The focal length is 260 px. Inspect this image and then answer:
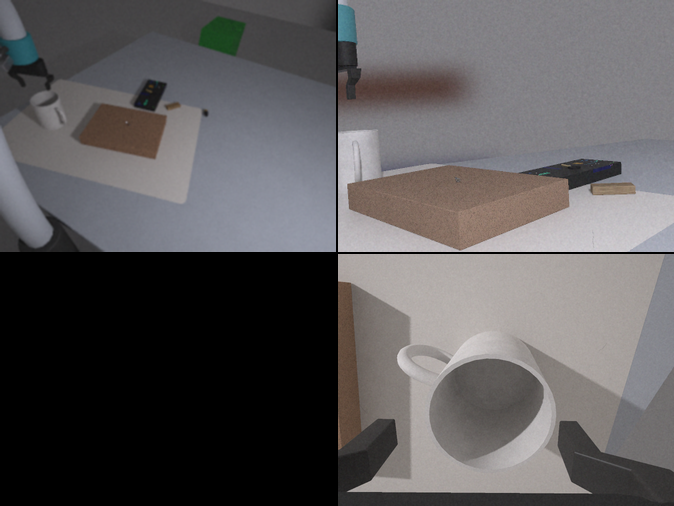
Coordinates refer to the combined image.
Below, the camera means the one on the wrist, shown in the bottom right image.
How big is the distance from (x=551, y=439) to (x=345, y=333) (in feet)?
0.784

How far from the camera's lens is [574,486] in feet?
1.059

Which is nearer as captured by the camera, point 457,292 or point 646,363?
point 457,292

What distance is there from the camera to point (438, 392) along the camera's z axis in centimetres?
19.7

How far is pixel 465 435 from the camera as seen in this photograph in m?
0.219

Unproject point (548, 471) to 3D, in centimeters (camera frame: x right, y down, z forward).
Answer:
(5.1, 11.1, 31.5)

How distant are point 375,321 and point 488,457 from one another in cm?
17.2

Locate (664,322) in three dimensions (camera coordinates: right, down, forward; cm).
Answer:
(16.0, -5.8, 26.2)

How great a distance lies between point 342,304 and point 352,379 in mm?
73

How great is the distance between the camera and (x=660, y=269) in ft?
0.808

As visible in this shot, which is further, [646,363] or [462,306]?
[646,363]

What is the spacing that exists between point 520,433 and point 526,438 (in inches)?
0.46

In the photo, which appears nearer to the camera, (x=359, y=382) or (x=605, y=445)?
(x=359, y=382)

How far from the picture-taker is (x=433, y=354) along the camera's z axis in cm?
23.5

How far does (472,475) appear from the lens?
1.033 ft

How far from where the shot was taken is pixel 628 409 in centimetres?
29.2

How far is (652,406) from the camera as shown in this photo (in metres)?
1.032

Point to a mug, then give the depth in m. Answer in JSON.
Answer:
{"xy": [485, 402], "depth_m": 0.281}
